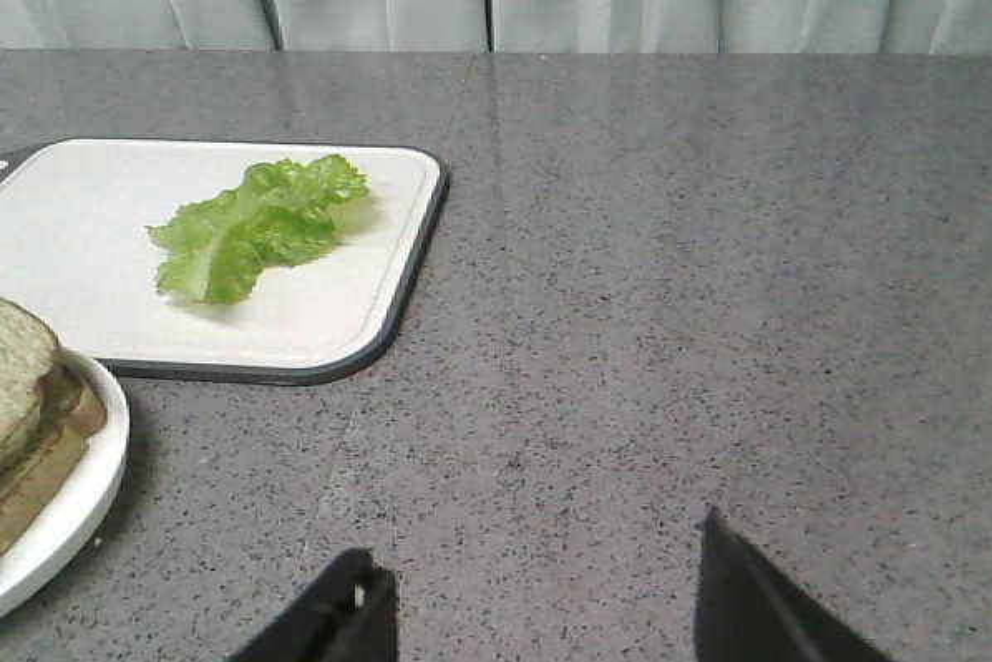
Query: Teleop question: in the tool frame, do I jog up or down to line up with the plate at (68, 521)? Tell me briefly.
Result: It's down.
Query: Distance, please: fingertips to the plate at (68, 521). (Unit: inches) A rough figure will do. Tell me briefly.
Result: The plate at (68, 521) sits 12 inches from the gripper's fingertips.
